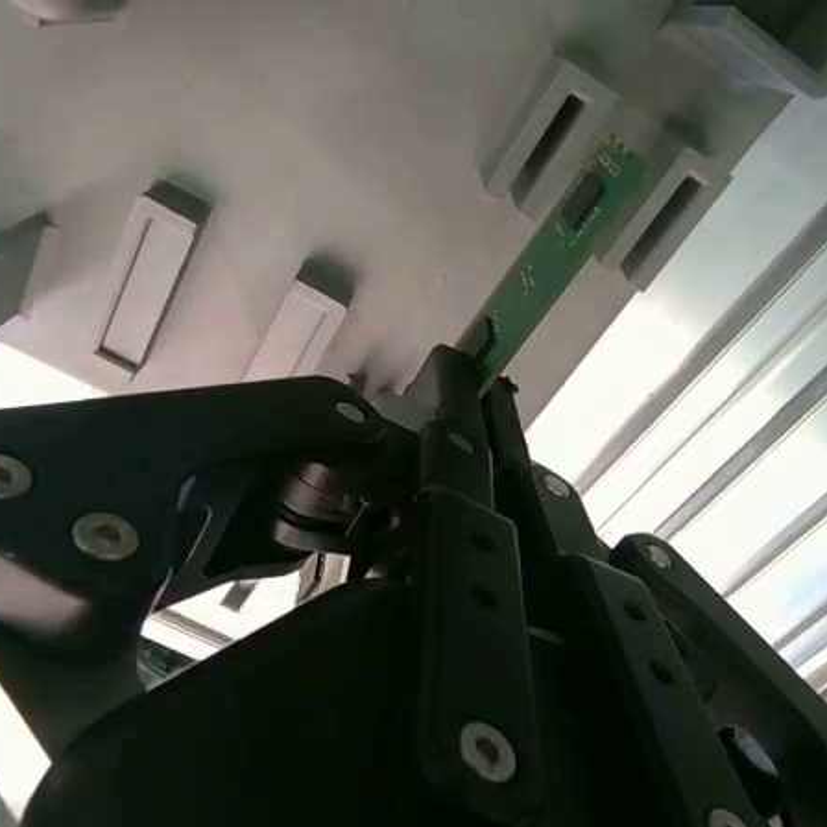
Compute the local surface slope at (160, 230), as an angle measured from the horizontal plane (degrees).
9
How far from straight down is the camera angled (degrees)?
30
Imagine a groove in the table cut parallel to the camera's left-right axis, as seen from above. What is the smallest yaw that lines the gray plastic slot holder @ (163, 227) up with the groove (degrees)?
60
